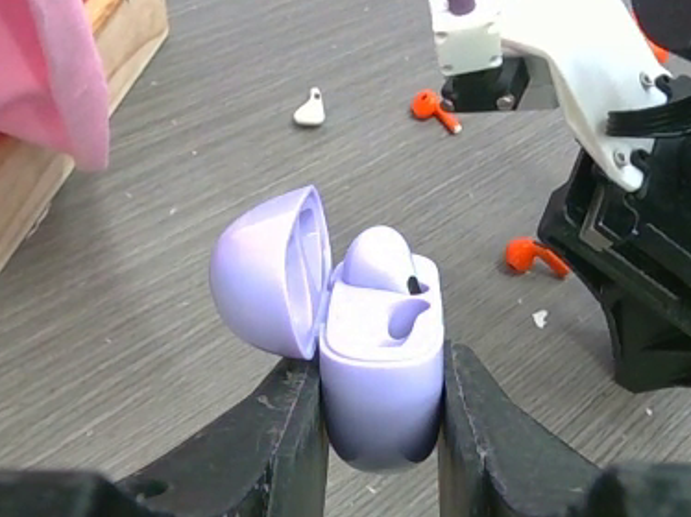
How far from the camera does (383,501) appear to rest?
0.899 feet

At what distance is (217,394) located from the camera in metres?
0.30

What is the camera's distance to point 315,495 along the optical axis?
116 millimetres

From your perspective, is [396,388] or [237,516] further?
[396,388]

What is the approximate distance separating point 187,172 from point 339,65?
125 millimetres

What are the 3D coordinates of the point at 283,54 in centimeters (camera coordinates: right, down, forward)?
(-3.7, -12.5, 44.8)

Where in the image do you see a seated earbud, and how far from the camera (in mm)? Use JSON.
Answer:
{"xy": [381, 263], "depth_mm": 129}

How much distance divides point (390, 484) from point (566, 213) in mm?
127

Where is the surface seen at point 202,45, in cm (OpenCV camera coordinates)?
(-8.6, -12.9, 44.7)

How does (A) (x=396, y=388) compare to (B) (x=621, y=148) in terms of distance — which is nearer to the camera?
(A) (x=396, y=388)

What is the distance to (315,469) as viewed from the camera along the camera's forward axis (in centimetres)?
11.5

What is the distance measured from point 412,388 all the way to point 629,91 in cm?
15.6

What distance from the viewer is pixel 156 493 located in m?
0.07

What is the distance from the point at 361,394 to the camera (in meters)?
0.11

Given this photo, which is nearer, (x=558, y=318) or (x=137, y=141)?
(x=558, y=318)

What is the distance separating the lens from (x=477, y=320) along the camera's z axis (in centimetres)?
33.1

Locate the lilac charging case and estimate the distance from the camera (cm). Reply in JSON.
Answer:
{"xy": [385, 360], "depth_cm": 10.8}

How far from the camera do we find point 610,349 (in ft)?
1.06
